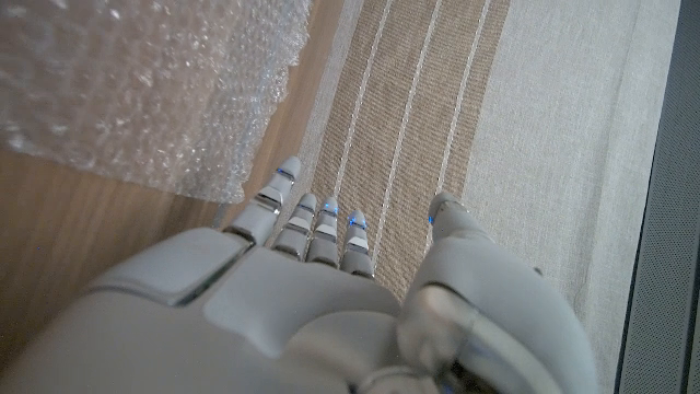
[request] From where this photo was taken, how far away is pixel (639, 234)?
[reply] Approx. 22.5 in.
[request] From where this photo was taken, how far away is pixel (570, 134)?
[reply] Approx. 22.6 in.
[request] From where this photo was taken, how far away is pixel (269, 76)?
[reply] Approx. 9.7 in.
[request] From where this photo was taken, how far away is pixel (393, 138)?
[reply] Approx. 21.1 in.
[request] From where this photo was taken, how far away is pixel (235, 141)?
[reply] Approx. 8.4 in.
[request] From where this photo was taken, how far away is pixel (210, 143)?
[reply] Approx. 7.1 in.
